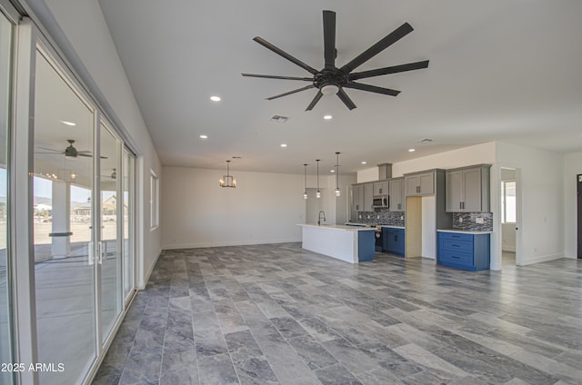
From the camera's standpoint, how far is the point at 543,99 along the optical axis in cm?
379

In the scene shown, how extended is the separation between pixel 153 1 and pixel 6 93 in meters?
1.25

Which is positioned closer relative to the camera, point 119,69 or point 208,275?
point 119,69

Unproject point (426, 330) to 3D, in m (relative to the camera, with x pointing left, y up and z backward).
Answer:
(-1.52, -1.55, -3.13)

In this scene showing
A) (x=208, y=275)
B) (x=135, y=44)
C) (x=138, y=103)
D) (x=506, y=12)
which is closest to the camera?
(x=506, y=12)

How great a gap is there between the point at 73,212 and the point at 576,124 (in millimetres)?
7301

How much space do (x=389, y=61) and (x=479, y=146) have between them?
5004mm

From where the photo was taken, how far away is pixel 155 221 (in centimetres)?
755

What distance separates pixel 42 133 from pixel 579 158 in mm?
10710

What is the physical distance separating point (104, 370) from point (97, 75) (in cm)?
241

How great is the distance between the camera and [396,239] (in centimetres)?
834

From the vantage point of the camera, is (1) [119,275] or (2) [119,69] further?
(1) [119,275]

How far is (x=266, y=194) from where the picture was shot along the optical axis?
432 inches

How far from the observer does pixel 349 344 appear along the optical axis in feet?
9.32

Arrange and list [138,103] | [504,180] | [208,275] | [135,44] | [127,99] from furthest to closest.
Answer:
[504,180]
[208,275]
[138,103]
[127,99]
[135,44]

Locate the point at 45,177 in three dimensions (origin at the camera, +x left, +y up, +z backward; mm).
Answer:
(1407, 86, -1605)

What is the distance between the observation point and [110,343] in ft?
9.23

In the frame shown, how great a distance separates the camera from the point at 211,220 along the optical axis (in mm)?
10055

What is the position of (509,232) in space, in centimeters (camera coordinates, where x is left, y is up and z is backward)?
(-696, -129, -894)

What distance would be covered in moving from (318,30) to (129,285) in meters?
4.33

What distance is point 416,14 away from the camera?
2.13m

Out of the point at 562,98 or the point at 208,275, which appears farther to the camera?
the point at 208,275

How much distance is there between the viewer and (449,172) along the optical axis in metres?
6.97
